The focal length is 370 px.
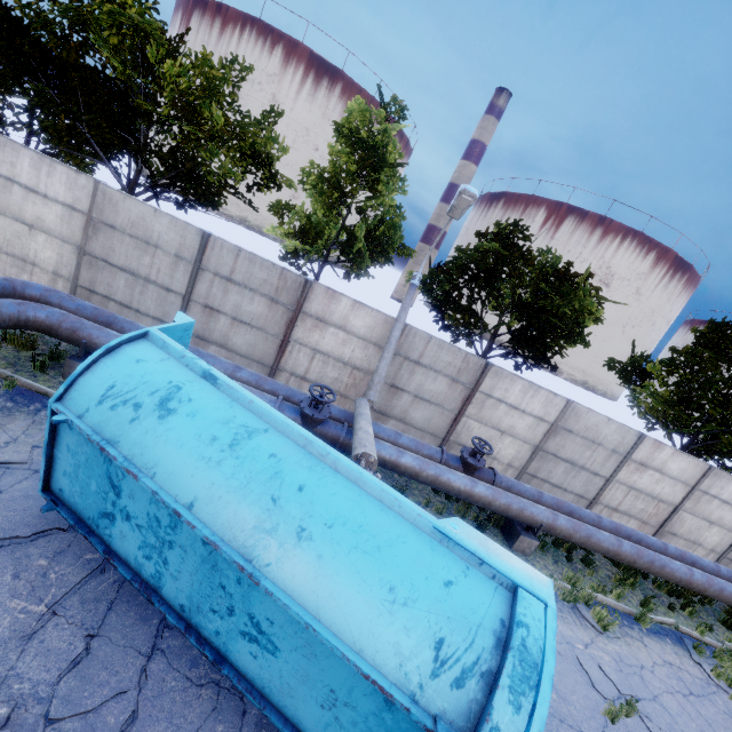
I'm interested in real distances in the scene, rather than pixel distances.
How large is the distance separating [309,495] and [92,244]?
10.0 metres

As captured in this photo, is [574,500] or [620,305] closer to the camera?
[574,500]

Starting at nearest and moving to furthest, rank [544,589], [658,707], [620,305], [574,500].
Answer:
[544,589], [658,707], [574,500], [620,305]

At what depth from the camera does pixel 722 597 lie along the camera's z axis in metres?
9.95

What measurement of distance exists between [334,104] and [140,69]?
65445 mm

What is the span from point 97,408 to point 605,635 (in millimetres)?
10503

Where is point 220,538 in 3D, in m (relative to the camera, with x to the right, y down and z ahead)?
(-1.39, 1.64, 3.48)

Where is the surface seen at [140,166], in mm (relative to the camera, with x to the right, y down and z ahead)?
(-7705, -6808, 12484)

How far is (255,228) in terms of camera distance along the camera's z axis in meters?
68.5

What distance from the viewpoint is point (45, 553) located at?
455 cm

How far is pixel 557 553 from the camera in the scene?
33.5 ft

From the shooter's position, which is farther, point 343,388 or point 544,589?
point 343,388

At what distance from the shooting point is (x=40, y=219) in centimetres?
954

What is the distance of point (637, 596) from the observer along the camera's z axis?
10.0 metres

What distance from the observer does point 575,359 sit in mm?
75875

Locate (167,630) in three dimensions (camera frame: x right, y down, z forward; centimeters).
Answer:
(-235, 314, 434)

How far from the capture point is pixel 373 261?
14.9m

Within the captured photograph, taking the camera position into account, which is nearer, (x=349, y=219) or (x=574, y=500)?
(x=574, y=500)

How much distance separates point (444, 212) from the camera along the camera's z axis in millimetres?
65000

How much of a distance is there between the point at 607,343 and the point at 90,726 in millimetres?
88992

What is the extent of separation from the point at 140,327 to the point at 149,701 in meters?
7.13

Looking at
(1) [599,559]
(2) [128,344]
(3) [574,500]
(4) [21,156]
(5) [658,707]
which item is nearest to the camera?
(2) [128,344]

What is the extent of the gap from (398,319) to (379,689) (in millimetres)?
8334
